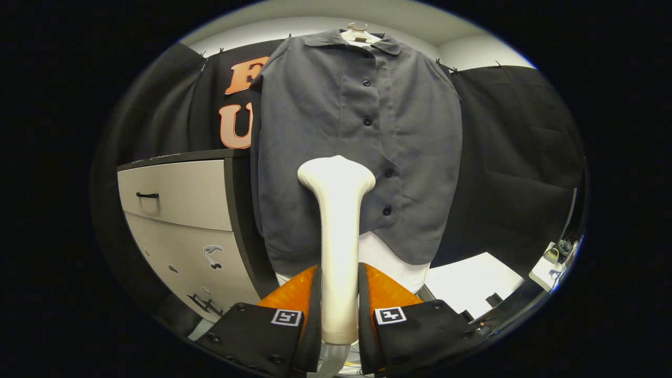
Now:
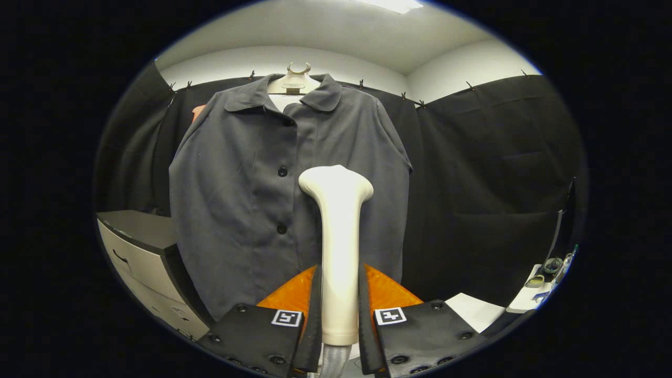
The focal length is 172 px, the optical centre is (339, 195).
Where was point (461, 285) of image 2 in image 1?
[487, 244]
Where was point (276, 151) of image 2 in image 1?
[360, 71]
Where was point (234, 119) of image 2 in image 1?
[317, 51]
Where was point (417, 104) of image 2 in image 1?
[451, 70]
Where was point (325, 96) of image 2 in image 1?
[390, 45]
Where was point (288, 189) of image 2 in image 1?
[374, 95]
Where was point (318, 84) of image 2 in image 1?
[379, 38]
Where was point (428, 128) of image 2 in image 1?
[463, 91]
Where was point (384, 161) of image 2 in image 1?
[440, 92]
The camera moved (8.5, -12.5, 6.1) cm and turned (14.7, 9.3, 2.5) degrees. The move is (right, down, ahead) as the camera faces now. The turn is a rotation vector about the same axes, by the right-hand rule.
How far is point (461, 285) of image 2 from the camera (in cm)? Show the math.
Match in image 1: (487, 244)
Lens distortion: too large to triangulate
Estimated depth ≈ 78.7 cm
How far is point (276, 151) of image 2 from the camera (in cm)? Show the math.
Match in image 1: (360, 71)
Lens distortion: too large to triangulate
Estimated depth ≈ 25.3 cm
